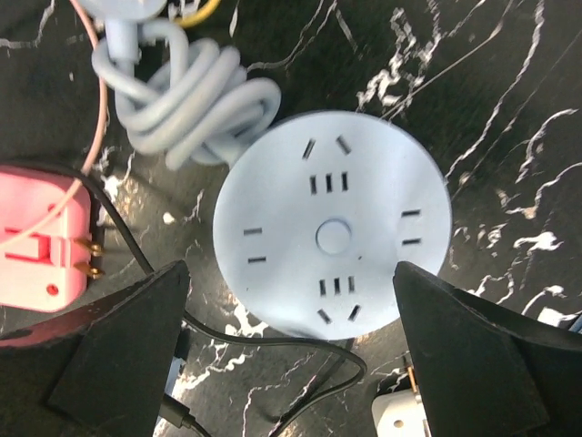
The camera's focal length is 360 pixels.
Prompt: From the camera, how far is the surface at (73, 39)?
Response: Approximately 0.155m

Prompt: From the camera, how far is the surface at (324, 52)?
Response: Approximately 0.158m

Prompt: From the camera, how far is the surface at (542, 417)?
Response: Approximately 0.063m

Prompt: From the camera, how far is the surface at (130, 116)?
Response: Approximately 0.129m

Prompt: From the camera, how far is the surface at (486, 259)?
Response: Approximately 0.185m

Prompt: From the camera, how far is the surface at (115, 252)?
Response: Approximately 0.182m

